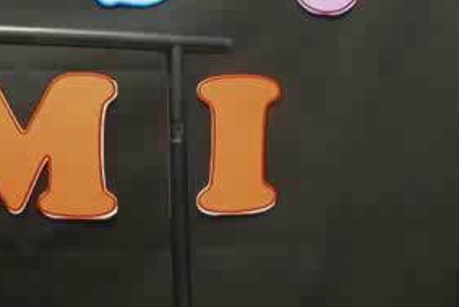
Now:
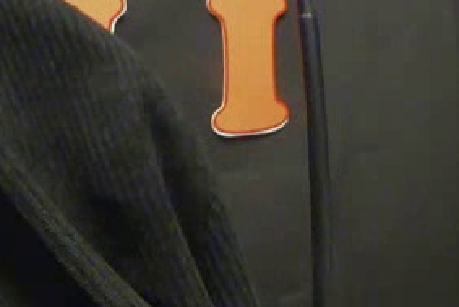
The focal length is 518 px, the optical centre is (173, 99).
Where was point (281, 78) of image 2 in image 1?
[270, 162]
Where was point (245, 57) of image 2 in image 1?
[233, 142]
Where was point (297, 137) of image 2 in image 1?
[286, 218]
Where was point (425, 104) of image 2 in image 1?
[428, 189]
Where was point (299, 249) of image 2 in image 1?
out of view
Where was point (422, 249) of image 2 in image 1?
out of view
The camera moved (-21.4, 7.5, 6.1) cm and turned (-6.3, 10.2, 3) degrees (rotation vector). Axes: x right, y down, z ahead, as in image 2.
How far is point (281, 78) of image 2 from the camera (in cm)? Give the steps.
Match in image 1: (270, 162)
Lens distortion: too large to triangulate
Depth ≈ 106.2 cm
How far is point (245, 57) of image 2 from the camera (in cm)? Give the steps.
Match in image 1: (233, 142)
Lens distortion: too large to triangulate
Depth ≈ 103.5 cm
